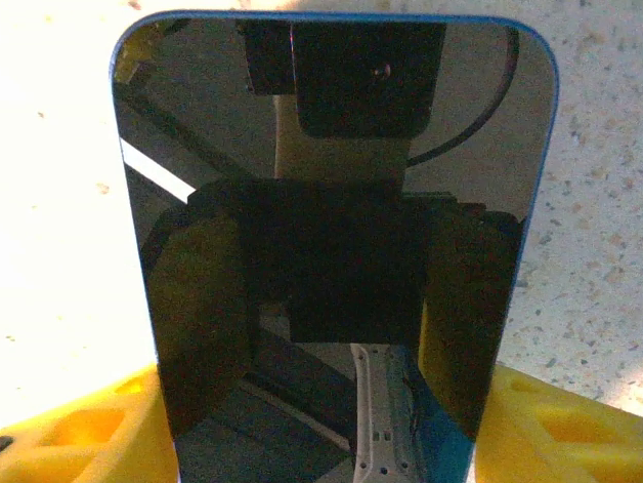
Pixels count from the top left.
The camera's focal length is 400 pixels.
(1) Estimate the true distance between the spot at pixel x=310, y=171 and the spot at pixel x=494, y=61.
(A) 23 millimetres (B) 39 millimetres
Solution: B
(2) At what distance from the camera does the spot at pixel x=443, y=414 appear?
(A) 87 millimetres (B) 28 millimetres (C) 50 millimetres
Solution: A
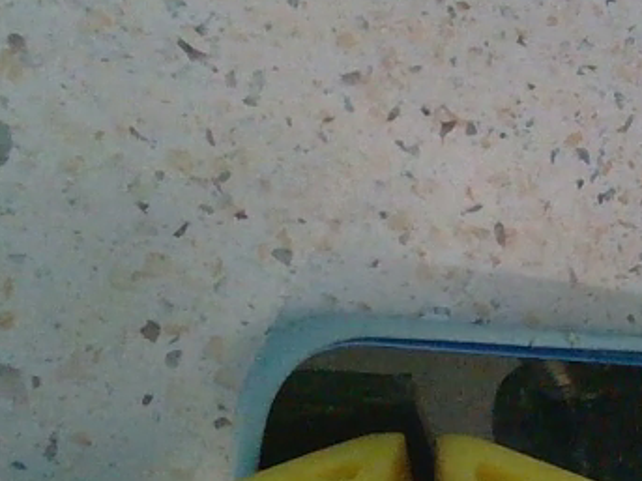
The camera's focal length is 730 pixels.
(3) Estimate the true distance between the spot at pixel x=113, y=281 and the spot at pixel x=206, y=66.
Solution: 31 millimetres
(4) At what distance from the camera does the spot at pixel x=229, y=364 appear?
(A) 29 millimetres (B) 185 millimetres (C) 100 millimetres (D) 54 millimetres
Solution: C
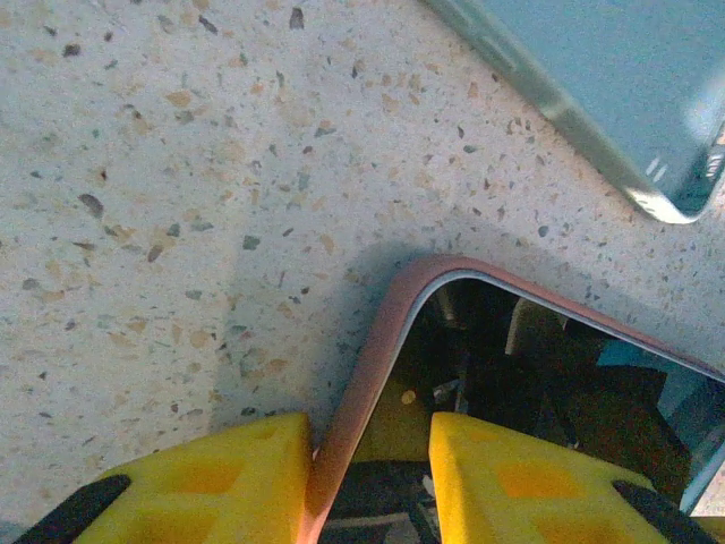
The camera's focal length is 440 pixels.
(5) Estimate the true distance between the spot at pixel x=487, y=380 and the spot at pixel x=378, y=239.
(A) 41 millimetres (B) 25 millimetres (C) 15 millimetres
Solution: A
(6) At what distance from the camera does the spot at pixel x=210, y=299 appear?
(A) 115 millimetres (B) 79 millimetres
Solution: B
